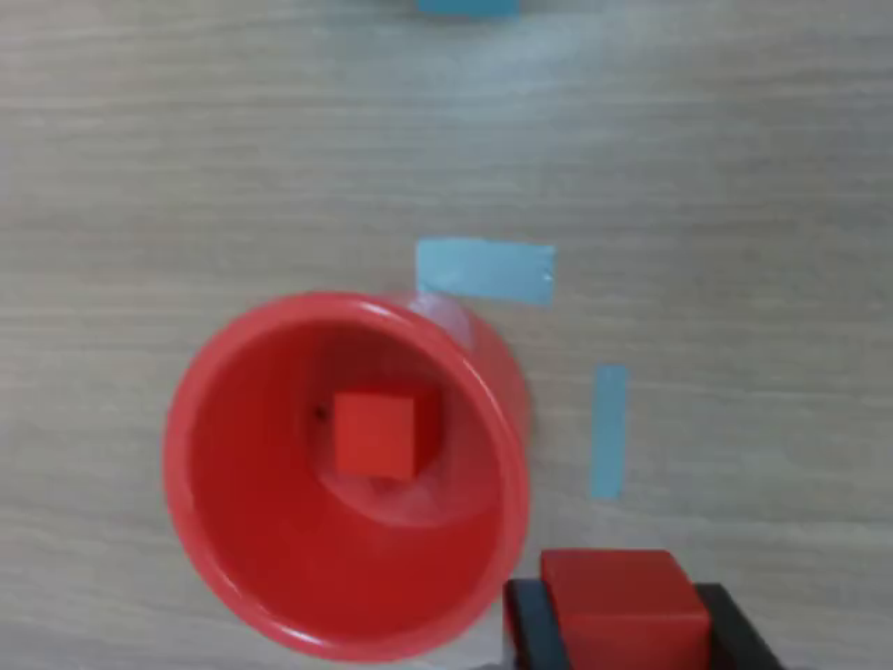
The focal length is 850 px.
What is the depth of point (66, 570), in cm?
32.8
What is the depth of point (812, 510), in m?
0.261
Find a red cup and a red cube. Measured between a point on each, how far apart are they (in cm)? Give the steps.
Red cup: at (345, 566), depth ≈ 25.8 cm
Red cube: at (385, 422), depth ≈ 25.0 cm
Difference across the image ≈ 4.6 cm
Depth difference = 25.8 - 25.0 = 0.8 cm
Straight-line distance = sqrt(difference across the image^2 + depth difference^2) = sqrt(4.6^2 + 0.8^2) = 4.7 cm
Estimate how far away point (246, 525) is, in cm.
24.3
